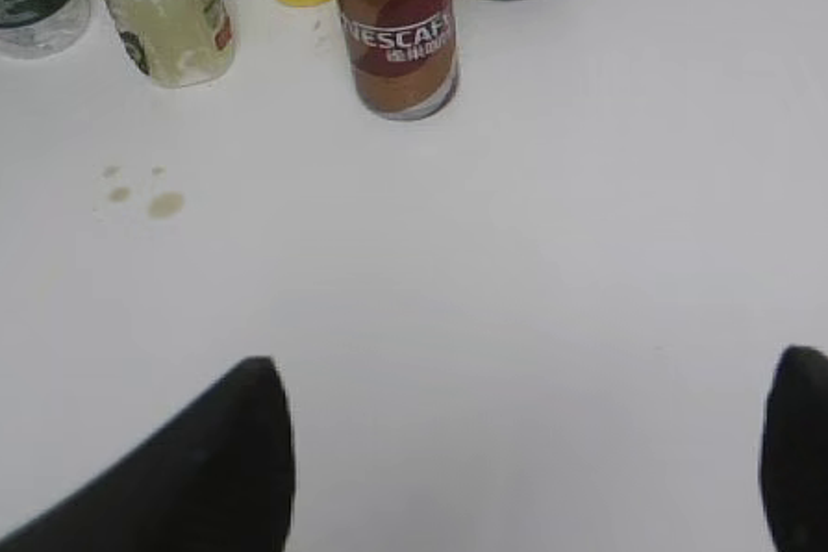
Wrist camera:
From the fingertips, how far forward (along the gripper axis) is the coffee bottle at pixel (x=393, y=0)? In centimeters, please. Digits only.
32.7
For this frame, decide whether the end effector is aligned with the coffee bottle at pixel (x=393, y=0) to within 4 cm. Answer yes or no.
no
